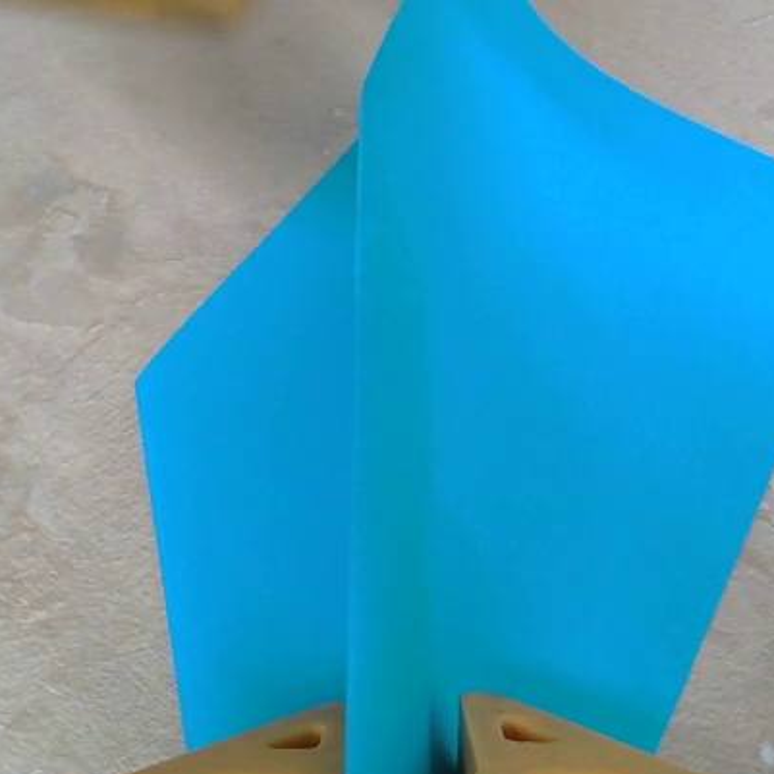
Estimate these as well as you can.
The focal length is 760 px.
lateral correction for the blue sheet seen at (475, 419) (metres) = 0.01 to the right
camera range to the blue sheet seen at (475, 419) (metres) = 0.12
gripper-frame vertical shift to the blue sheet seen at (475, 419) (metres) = 0.02 up
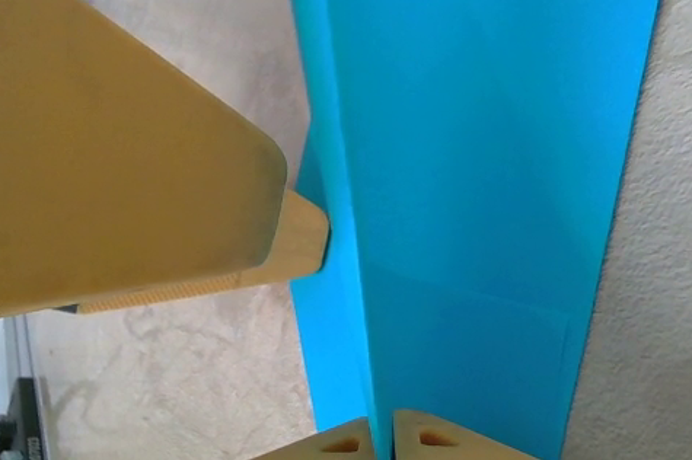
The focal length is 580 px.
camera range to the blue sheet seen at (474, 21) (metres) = 0.11
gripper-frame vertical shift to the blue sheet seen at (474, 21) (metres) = 0.06 up
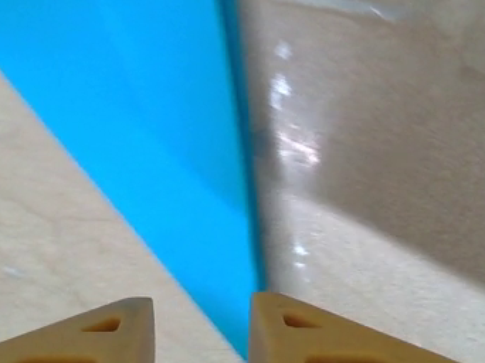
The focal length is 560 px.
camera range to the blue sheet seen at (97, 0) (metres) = 0.13
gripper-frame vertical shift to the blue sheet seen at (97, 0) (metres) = 0.04 up
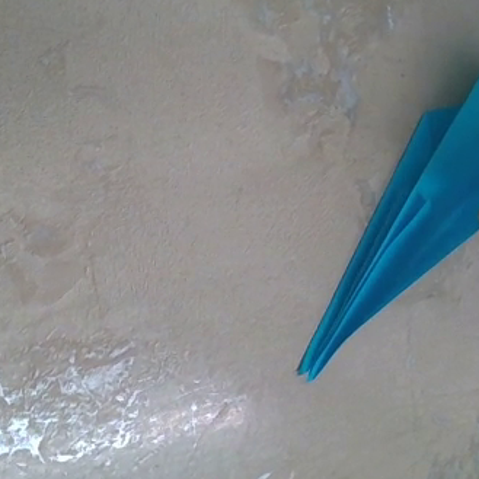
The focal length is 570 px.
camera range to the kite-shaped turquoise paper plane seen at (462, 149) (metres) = 0.27
